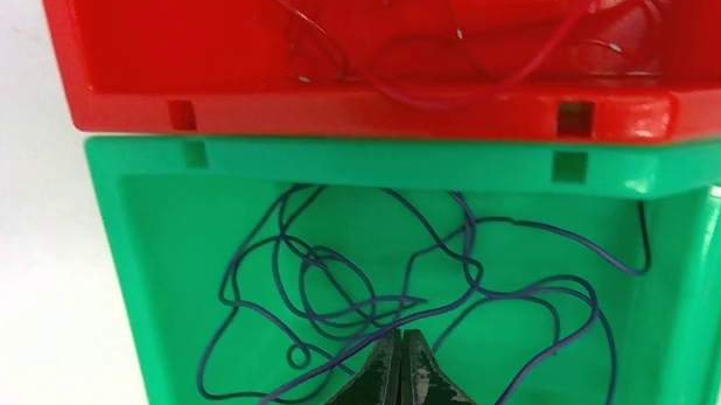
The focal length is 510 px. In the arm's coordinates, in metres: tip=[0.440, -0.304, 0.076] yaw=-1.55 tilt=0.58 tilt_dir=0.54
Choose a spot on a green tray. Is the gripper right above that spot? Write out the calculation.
Green tray: pixel (186, 189)
Spot straight below the gripper: (447, 269)
Error right in the image ≈ -0.066 m
Error up in the image ≈ 0.040 m
Image right, in the arm's axes = (cos(yaw), sin(yaw)) = (cos(-1.55), sin(-1.55)) = (0.021, -1.000)
Image up, in the arm's axes = (-sin(yaw), cos(yaw)) = (1.000, 0.021)
Move = error right × image right + error up × image up = -0.066 × (0.021, -1.000) + 0.040 × (1.000, 0.021) = (0.039, 0.067) m
Target = tip + move = (0.440, -0.304) + (0.039, 0.067) = (0.479, -0.237) m
Distance to move = √(0.039² + 0.067²) = 0.078 m
Lined up (within 0.02 m)? 0.078 ≥ 0.02, so no
